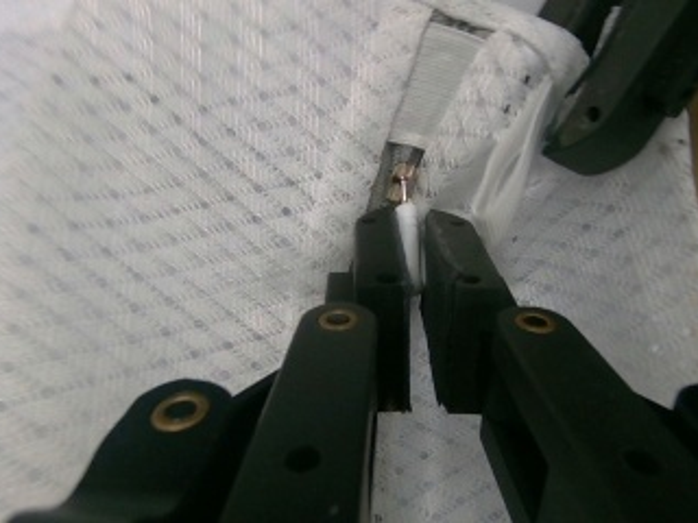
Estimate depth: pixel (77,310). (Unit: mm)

132 millimetres.

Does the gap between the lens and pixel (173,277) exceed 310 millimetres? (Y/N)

N.

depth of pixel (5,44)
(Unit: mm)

156 millimetres.

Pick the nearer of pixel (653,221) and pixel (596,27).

Pixel (596,27).

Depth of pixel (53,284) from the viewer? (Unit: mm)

132 millimetres.

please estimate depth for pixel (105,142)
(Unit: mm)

142 millimetres.

